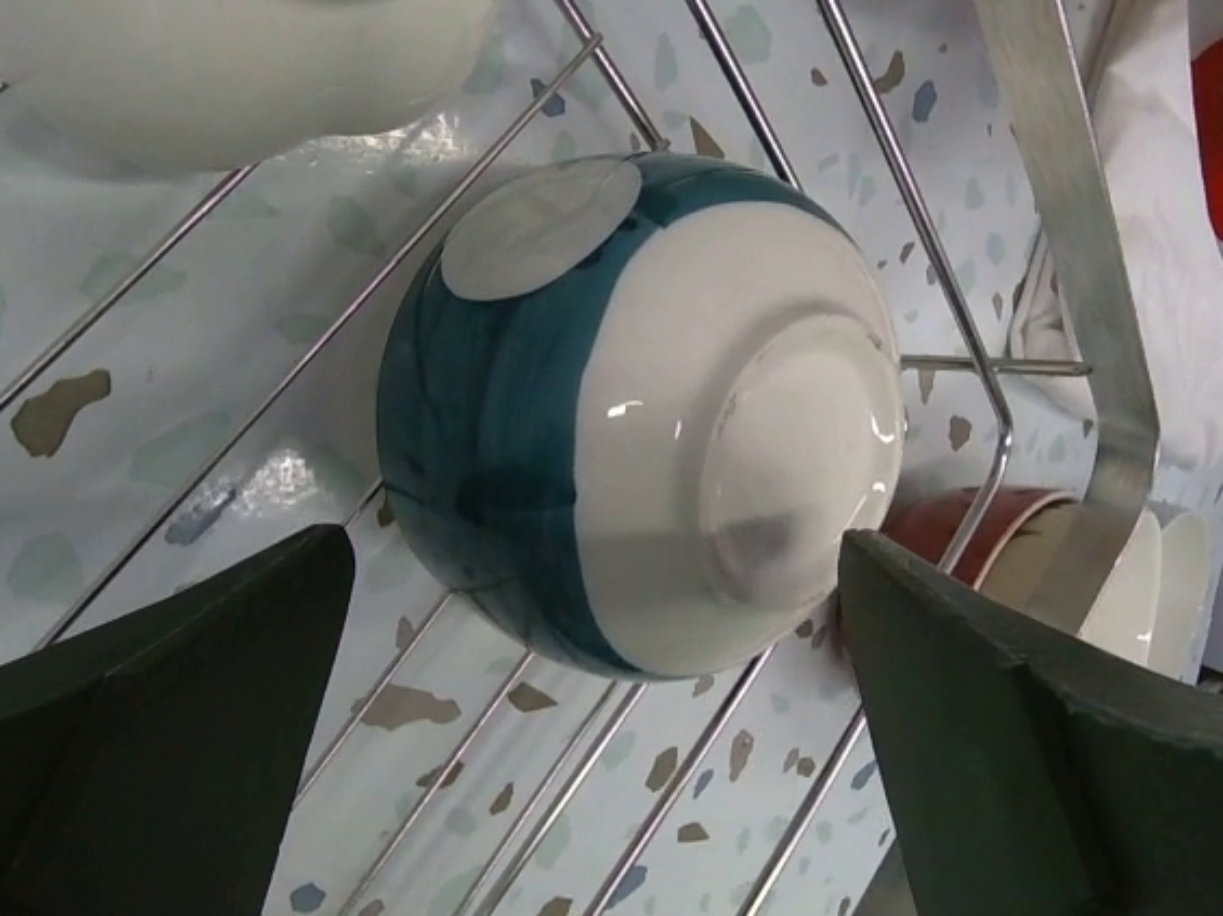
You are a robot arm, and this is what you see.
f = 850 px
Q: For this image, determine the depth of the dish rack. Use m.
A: About 0.171 m
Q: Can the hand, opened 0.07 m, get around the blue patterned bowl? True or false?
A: False
